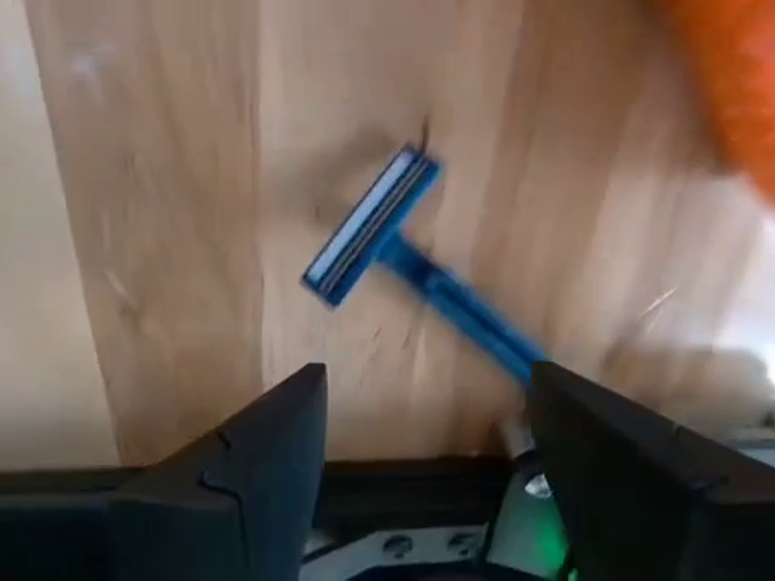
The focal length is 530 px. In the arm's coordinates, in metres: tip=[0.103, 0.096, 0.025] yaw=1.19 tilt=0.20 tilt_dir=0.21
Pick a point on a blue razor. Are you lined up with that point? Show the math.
Blue razor: at (409, 275)
Spot straight below the gripper: (412, 295)
Gap right in the image ≈ 0.000 m
Gap up in the image ≈ 0.006 m
Image right, in the arm's axes = (cos(yaw), sin(yaw)) = (cos(1.19), sin(1.19)) = (0.372, 0.928)
Image up, in the arm's axes = (-sin(yaw), cos(yaw)) = (-0.928, 0.372)
Move = gap right × image right + gap up × image up = 0.000 × (0.372, 0.928) + 0.006 × (-0.928, 0.372) = (-0.006, 0.002) m
New position = tip + move = (0.103, 0.096) + (-0.006, 0.002) = (0.097, 0.098) m
Length of the move = √((-0.006)² + 0.002²) = 0.006 m
Lined up (within 0.02 m)? 0.006 < 0.02, so yes
